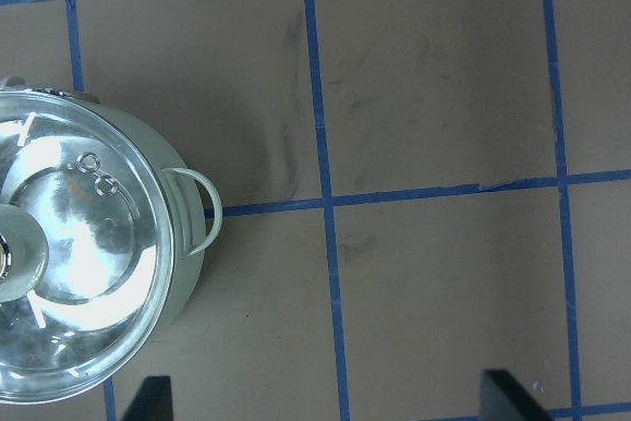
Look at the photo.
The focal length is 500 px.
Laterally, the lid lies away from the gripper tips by 19 cm left.
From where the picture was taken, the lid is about 34 cm away.
